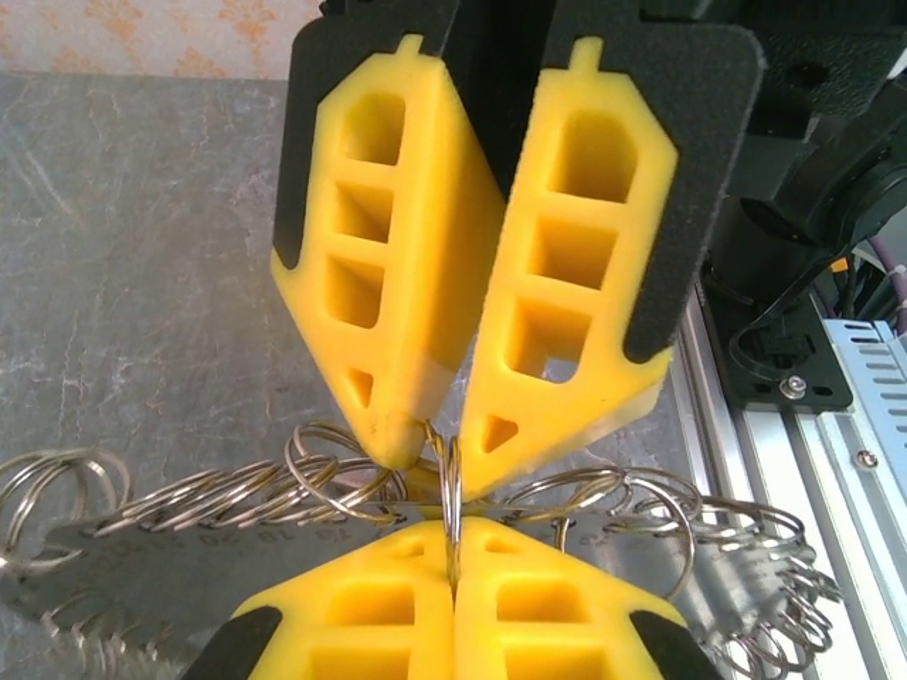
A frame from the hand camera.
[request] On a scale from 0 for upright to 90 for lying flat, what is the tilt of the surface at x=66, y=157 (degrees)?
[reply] 90°.
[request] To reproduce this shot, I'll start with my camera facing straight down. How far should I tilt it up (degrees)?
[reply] 37°.
